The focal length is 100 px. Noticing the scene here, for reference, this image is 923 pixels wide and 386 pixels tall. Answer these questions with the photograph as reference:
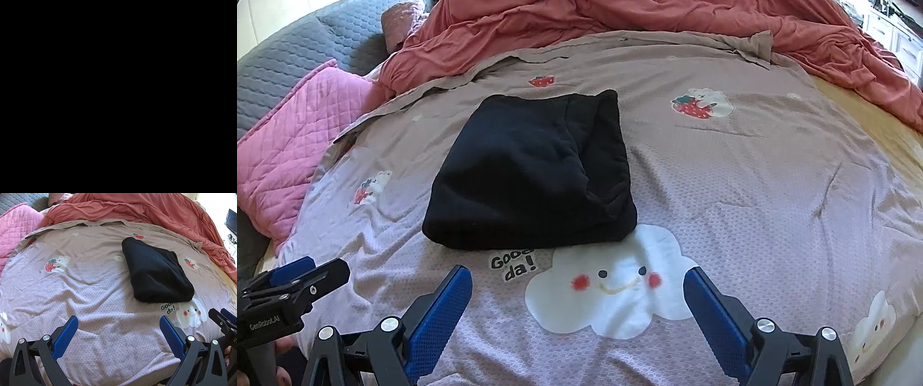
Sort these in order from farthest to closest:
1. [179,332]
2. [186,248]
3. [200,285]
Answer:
[186,248], [200,285], [179,332]

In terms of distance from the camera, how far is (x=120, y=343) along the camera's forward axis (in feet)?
0.561

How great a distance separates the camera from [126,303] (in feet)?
0.745

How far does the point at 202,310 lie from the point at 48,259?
555 mm

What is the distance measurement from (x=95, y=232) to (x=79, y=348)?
47.4 cm

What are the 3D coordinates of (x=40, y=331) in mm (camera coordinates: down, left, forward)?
(89, 167, 154)

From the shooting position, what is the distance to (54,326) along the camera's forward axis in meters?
0.167

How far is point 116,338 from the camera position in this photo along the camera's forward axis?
17.4cm

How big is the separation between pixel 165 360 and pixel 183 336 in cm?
14.3

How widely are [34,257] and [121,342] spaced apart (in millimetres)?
433

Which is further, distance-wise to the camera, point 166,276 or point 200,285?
point 200,285

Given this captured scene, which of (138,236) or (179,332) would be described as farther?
(138,236)

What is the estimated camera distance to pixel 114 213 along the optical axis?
50.3 centimetres

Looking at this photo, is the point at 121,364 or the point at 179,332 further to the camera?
the point at 121,364

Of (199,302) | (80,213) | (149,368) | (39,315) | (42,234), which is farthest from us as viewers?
(80,213)

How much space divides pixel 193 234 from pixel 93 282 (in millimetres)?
823

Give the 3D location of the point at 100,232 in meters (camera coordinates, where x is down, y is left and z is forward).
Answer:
(-0.272, 0.087, 0.425)

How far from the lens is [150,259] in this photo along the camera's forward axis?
24.3cm

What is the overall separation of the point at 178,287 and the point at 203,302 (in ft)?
0.534

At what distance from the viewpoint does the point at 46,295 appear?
207mm

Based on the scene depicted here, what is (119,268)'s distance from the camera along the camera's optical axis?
0.301 m

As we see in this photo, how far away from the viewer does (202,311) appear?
231 millimetres

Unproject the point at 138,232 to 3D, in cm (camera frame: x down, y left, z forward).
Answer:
(-31.2, -11.3, 48.7)
